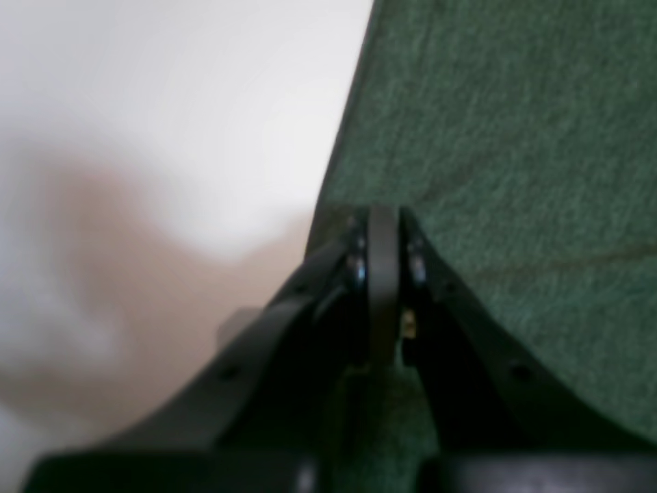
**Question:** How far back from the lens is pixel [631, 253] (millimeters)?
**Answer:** I'd say 102 mm.

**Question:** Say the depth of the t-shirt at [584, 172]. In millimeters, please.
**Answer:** Roughly 107 mm.

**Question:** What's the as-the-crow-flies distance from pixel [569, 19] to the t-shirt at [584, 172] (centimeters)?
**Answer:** That's roughly 5.0 cm.

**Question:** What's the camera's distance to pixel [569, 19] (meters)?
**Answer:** It's about 0.109 m away.

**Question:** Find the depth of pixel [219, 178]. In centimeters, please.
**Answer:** Somewhere near 13.7 cm.

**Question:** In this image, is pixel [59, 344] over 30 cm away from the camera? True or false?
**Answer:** false

